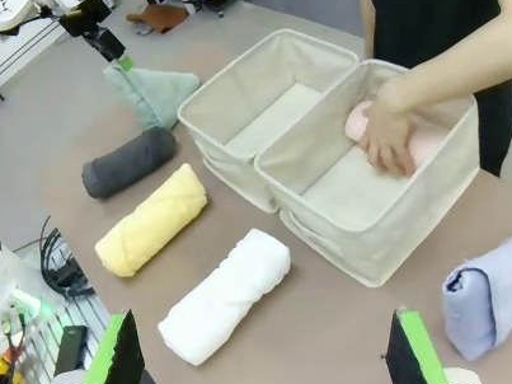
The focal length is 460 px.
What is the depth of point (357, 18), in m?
2.554
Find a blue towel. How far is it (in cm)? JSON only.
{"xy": [487, 294], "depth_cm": 43.4}
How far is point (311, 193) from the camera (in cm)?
76.8
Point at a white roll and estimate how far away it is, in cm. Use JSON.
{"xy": [201, 321], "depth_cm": 61.7}
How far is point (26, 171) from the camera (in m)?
2.815
